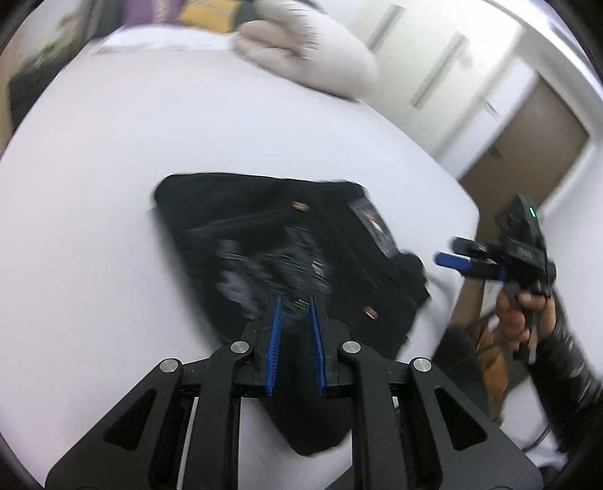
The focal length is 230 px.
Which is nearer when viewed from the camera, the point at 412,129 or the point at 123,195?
the point at 123,195

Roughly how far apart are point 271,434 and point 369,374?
0.556 ft

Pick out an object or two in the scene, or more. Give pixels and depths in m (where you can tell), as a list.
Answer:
- door (528, 139)
- black pants (286, 245)
- rolled white duvet (305, 56): 0.720 m
- white bed (112, 188): 0.237 m

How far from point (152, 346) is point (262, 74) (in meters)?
1.12

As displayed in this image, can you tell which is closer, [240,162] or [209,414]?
[209,414]

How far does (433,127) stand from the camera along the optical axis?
6.328ft

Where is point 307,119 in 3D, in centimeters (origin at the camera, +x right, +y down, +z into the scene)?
(3.6, -38.5, 63.5)

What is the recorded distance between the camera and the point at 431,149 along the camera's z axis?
2072 mm

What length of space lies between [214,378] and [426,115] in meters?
2.73

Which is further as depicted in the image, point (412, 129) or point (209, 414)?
point (412, 129)

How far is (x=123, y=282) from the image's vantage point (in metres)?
0.19

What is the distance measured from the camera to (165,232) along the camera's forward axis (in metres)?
0.24

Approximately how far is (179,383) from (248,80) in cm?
95.8

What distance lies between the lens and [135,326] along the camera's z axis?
0.554 ft

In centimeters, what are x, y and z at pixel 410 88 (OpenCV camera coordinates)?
(122.7, -167.8, 182.7)

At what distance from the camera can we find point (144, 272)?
0.667 ft

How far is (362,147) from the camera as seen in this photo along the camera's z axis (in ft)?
2.20

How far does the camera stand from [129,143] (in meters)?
0.30
